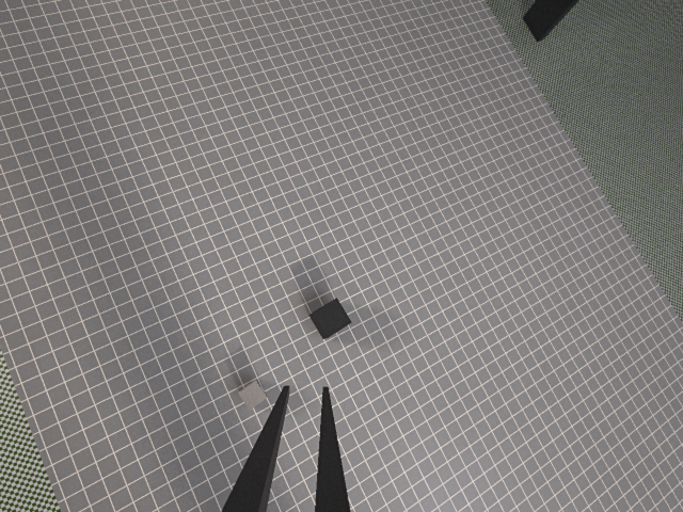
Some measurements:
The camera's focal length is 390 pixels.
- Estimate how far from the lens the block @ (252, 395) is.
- 403 mm.
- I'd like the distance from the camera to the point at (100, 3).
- 494 mm.
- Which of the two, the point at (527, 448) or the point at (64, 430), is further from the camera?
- The point at (527, 448).
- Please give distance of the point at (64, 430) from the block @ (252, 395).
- 180 mm.
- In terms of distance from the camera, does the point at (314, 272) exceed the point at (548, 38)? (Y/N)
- N.
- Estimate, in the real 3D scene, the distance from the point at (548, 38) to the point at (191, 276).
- 2069 mm.
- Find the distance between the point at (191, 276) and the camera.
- 438 mm.
